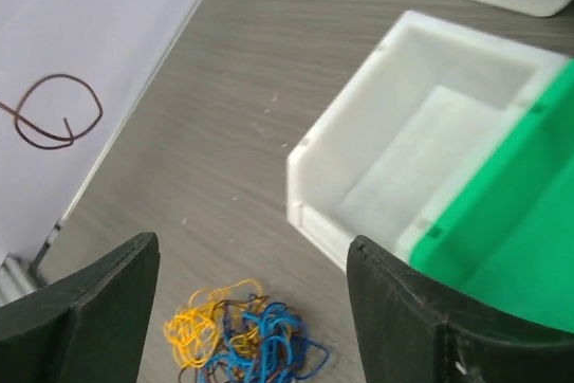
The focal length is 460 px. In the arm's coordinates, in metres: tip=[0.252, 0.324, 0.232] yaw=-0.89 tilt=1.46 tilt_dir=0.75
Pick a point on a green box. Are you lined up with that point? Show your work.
Green box: at (571, 237)
Going straight down, the gripper lands at: (438, 361)
Gap right in the image ≈ 0.097 m
Gap up in the image ≈ 0.061 m
Image right, in the arm's axes = (cos(yaw), sin(yaw)) = (cos(-0.89), sin(-0.89)) = (0.629, -0.777)
Image up, in the arm's axes = (-sin(yaw), cos(yaw)) = (0.777, 0.629)
Move = gap right × image right + gap up × image up = 0.097 × (0.629, -0.777) + 0.061 × (0.777, 0.629) = (0.108, -0.037) m
Target = tip + move = (0.252, 0.324) + (0.108, -0.037) = (0.360, 0.287) m
Distance to move = √(0.108² + (-0.037)²) = 0.114 m
Lined up (within 0.02 m)? 0.114 ≥ 0.02, so no
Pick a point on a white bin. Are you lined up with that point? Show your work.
White bin: at (440, 93)
Going straight down, the gripper lands at: (438, 361)
Gap right in the image ≈ 0.048 m
Gap up in the image ≈ 0.204 m
Image right, in the arm's axes = (cos(yaw), sin(yaw)) = (cos(-0.89), sin(-0.89)) = (0.629, -0.777)
Image up, in the arm's axes = (-sin(yaw), cos(yaw)) = (0.777, 0.629)
Move = gap right × image right + gap up × image up = 0.048 × (0.629, -0.777) + 0.204 × (0.777, 0.629) = (0.189, 0.091) m
Target = tip + move = (0.252, 0.324) + (0.189, 0.091) = (0.441, 0.415) m
Distance to move = √(0.189² + 0.091²) = 0.210 m
Lined up (within 0.02 m)? 0.210 ≥ 0.02, so no
